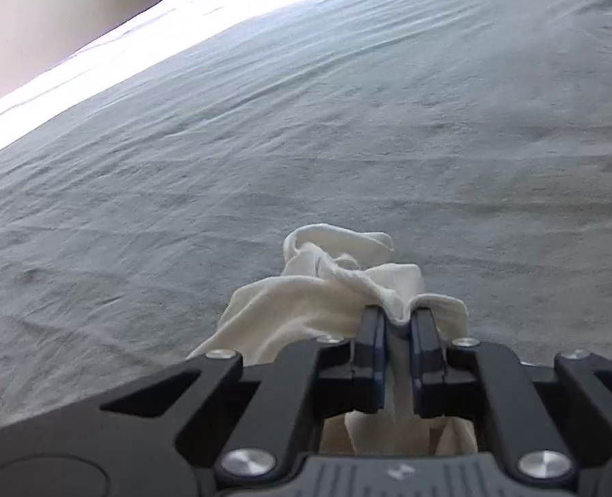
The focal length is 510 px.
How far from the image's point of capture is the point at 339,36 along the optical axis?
75.4 cm

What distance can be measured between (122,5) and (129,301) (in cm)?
228.7

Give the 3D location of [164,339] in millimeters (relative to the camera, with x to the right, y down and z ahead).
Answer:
(-92, 59, 313)

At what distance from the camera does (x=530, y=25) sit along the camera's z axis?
613 millimetres

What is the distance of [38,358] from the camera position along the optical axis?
0.33m

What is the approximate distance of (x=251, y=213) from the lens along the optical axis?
15.88 inches

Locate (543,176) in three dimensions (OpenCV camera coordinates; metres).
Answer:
(0.171, -0.051, 0.336)

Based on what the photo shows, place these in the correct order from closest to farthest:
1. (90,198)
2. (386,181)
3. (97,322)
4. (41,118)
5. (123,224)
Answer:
(97,322), (386,181), (123,224), (90,198), (41,118)

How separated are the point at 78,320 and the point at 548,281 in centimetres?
32.3

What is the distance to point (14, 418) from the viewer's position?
0.29 metres

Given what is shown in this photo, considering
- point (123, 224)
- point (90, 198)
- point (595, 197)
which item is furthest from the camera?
point (90, 198)

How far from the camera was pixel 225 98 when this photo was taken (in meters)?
0.64

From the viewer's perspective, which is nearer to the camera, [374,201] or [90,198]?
[374,201]

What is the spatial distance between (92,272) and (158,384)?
0.35 m

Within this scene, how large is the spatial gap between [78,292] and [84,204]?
0.16m

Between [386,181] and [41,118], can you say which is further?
[41,118]

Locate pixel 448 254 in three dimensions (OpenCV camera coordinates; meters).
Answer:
(0.088, 0.004, 0.306)

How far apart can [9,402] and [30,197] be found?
347 millimetres

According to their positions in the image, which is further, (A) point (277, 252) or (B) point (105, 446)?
(A) point (277, 252)

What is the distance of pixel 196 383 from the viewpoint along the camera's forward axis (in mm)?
87

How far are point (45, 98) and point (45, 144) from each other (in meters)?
0.36

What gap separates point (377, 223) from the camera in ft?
1.15

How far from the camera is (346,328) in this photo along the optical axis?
0.522 ft
